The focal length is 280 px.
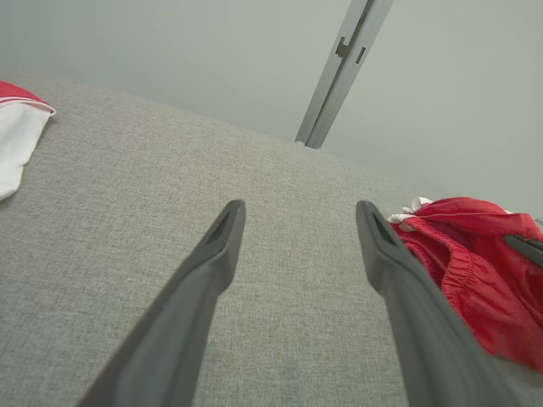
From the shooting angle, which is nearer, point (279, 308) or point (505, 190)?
point (279, 308)

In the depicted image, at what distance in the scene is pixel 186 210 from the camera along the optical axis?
0.223 m

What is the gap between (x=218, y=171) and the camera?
0.898 ft

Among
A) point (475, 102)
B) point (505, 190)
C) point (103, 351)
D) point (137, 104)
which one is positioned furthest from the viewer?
point (505, 190)

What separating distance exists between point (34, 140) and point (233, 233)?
0.233 m

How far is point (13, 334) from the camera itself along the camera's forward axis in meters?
0.134

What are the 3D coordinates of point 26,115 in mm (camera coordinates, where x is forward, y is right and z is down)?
(226, -199, -72)

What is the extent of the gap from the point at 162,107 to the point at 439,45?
61.2cm

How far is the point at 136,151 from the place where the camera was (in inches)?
10.20

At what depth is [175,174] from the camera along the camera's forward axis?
9.86 inches

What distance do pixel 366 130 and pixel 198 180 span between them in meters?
0.576

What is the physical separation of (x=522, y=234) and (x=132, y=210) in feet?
0.927

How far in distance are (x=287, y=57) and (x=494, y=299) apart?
22.31 inches

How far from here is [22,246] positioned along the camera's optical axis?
16.5 centimetres

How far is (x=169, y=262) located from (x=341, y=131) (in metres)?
0.619

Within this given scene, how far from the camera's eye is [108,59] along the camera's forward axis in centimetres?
57.1

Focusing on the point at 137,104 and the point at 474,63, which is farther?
the point at 474,63

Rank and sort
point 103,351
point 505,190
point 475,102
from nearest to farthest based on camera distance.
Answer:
point 103,351 < point 475,102 < point 505,190

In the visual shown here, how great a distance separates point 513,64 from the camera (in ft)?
1.977

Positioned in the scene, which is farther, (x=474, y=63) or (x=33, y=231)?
(x=474, y=63)

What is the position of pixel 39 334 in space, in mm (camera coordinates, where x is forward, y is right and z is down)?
(137, -113, 64)

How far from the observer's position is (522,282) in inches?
7.23

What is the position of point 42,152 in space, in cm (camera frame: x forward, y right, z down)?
(22.5, -18.3, -4.1)
